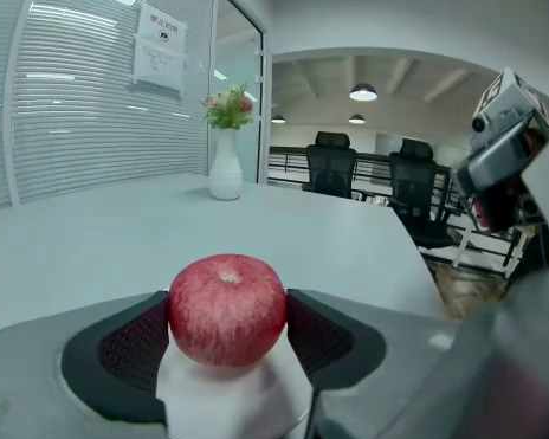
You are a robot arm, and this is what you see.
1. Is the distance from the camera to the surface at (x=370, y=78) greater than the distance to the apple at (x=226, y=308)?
Yes
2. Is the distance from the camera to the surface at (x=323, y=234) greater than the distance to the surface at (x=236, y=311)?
Yes
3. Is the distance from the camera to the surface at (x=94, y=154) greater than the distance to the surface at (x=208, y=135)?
No
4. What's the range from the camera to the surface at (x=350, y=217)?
From the viewpoint of this photo, the surface at (x=350, y=217) is 0.465 metres away.
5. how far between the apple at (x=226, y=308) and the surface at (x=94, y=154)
The actual distance between the apple at (x=226, y=308) and the surface at (x=94, y=154) is close to 0.884 metres.
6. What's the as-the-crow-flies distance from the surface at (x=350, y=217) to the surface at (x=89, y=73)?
The direct distance between the surface at (x=350, y=217) and the surface at (x=89, y=73) works out to 1.101 metres.
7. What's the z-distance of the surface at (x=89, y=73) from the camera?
The surface at (x=89, y=73) has a depth from the camera of 0.335 metres.
